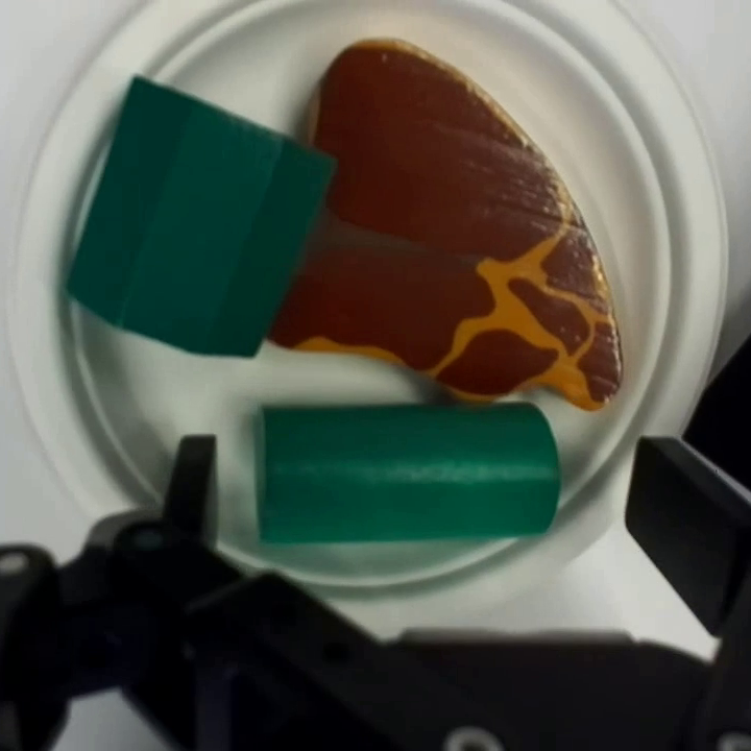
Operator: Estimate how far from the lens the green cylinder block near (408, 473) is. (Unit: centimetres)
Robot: Approx. 16.3cm
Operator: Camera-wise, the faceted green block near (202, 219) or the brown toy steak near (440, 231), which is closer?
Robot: The faceted green block
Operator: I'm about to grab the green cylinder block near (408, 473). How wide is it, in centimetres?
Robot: Approx. 3.0cm
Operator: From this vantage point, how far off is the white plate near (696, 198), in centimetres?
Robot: Approx. 17.1cm
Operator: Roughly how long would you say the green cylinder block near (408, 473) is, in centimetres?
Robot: Approx. 6.6cm
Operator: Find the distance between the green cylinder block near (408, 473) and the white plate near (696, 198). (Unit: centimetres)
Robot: Approx. 8.9cm
